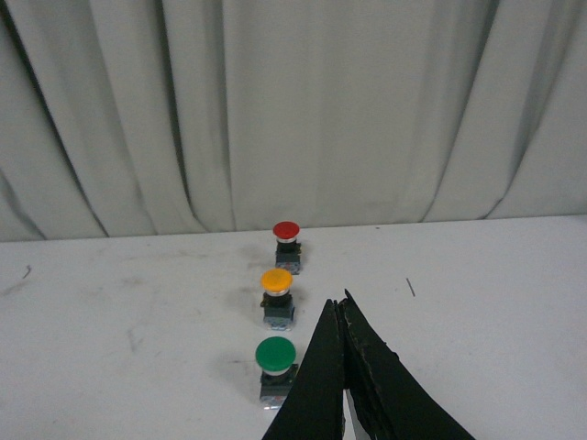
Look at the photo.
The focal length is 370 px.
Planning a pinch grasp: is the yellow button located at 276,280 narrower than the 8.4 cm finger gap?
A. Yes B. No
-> A
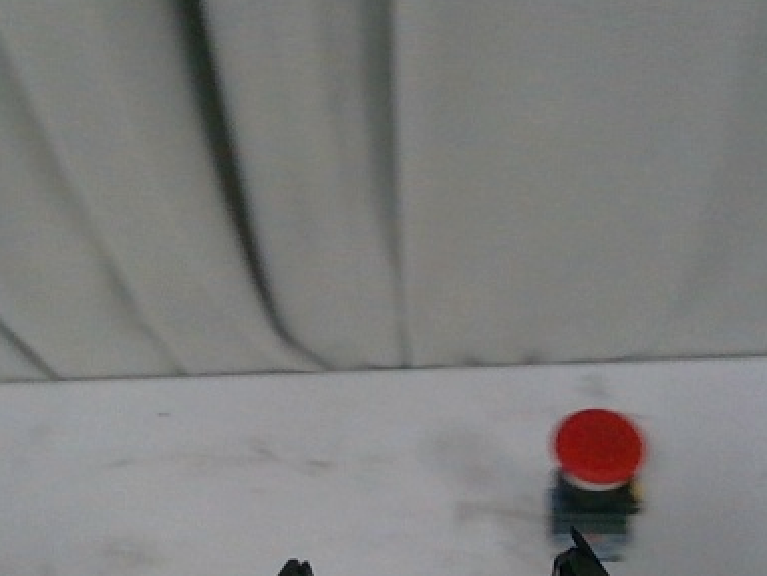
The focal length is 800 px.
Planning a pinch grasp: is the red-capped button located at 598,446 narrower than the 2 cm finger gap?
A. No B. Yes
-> A
